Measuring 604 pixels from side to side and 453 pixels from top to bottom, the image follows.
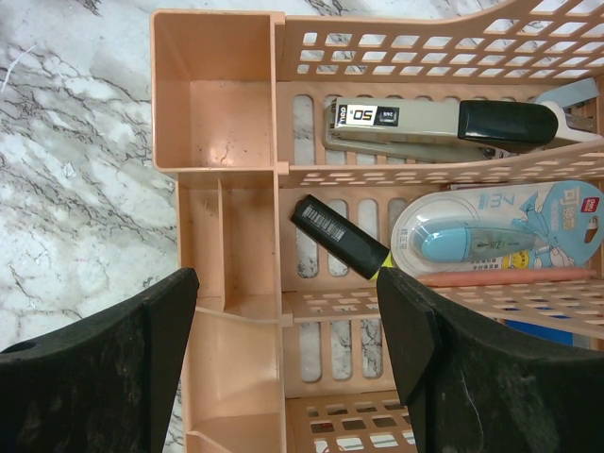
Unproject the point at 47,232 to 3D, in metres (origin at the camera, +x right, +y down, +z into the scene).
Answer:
(-0.185, 0.003, 0.266)

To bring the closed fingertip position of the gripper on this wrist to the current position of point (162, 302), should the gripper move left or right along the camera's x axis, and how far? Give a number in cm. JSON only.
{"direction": "left", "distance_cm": 3.5}

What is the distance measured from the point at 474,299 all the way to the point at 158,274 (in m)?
0.22

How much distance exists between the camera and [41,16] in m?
0.27

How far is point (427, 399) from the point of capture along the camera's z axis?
9.7 cm

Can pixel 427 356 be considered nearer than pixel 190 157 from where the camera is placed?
Yes

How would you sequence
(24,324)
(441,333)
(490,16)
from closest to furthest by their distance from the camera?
(441,333) → (490,16) → (24,324)

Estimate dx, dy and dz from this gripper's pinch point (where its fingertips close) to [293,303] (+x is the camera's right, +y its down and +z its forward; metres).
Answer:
(0.000, 0.029, 0.087)

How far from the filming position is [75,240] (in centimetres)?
26.8

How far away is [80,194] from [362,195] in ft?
0.68

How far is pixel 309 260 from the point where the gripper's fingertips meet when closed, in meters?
0.13

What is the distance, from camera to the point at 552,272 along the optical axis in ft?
0.94

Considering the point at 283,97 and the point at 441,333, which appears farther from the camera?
the point at 283,97

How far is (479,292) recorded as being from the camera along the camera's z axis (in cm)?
26.1

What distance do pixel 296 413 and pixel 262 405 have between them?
0.96 inches

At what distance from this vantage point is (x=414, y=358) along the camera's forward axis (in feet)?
0.35

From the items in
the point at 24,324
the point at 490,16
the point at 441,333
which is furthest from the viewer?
the point at 24,324

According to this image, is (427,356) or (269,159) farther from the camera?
(269,159)

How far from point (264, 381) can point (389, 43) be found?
233 millimetres

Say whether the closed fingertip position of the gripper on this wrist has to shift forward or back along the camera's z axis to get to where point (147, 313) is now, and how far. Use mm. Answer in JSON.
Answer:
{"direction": "back", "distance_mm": 51}

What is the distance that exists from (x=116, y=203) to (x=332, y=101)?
0.566 feet

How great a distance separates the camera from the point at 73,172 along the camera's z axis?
0.27 m

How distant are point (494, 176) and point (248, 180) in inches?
6.26

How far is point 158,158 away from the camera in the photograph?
0.19m

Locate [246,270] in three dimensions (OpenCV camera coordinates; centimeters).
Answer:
(-4.1, 3.0, 27.0)

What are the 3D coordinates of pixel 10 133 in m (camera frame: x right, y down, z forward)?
(-0.210, -0.068, 0.264)

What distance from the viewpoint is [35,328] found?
264mm
